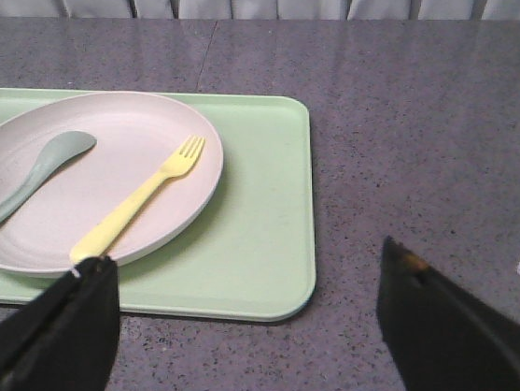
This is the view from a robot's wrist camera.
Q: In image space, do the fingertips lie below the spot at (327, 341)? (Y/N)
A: N.
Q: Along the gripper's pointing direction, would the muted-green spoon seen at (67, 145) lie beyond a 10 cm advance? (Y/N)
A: Y
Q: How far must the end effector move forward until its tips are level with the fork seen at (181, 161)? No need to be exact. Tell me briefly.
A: Approximately 29 cm.
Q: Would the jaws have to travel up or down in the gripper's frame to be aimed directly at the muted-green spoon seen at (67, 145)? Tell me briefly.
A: Move down.
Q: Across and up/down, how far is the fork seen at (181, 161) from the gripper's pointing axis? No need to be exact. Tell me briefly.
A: You'd move 5 cm to the left and 8 cm down.
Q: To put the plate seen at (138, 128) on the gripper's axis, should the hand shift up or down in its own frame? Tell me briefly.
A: Go down.
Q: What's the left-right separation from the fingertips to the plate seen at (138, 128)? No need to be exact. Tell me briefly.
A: Close to 11 cm to the left.
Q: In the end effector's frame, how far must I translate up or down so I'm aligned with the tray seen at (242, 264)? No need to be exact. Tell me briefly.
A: It's 12 cm down.
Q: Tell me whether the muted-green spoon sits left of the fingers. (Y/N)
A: Y
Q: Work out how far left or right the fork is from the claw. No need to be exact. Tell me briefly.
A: Roughly 5 cm to the left for the fork.
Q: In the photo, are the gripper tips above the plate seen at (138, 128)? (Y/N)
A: N.
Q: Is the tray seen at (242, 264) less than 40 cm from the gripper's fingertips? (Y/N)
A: Y
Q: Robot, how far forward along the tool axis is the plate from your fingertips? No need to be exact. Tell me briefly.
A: Roughly 35 cm ahead of the tips.
